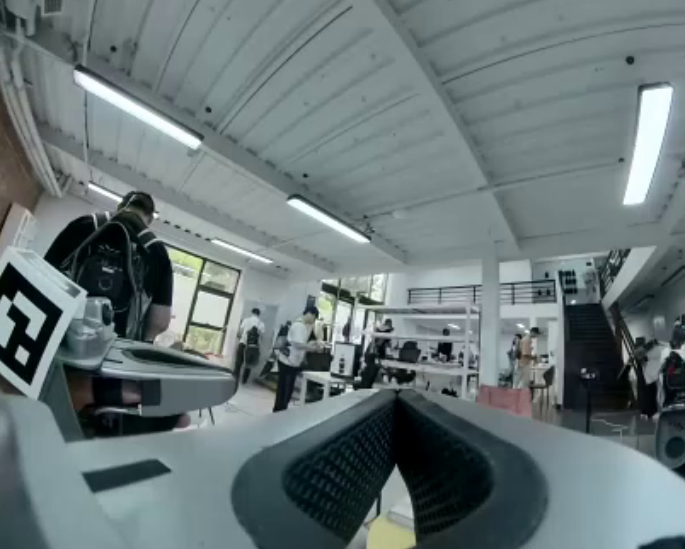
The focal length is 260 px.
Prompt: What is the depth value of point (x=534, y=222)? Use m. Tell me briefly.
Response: Roughly 2.67 m.

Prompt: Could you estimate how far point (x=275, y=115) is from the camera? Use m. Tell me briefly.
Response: About 2.09 m from the camera.

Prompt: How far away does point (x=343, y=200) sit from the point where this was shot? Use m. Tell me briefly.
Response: Point (x=343, y=200) sits about 3.32 m away.

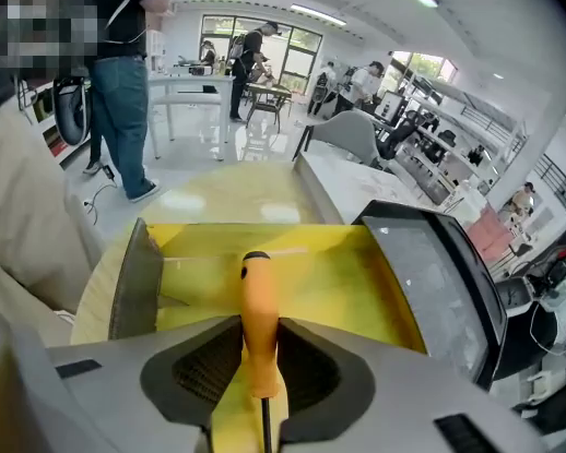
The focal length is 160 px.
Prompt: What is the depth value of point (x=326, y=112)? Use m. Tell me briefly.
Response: Roughly 4.63 m.

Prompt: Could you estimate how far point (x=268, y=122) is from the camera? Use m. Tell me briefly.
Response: About 2.97 m from the camera.

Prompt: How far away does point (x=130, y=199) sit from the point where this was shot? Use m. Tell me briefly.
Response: Point (x=130, y=199) sits about 1.03 m away.

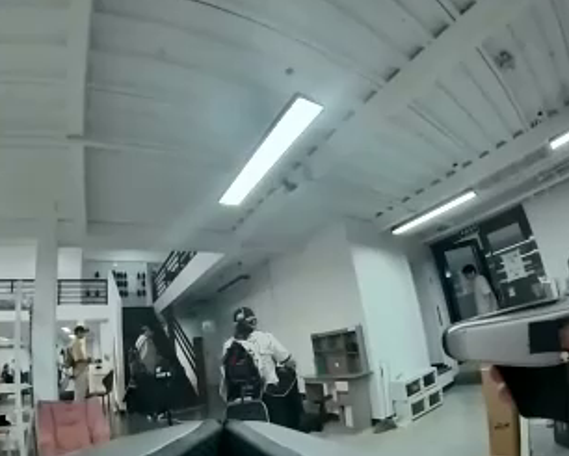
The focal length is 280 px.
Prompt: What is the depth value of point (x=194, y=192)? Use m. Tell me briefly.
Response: Roughly 2.97 m.

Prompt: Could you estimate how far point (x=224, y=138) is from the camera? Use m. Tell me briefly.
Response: About 2.35 m from the camera.

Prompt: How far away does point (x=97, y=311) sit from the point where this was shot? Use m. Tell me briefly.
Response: Point (x=97, y=311) sits about 4.92 m away.

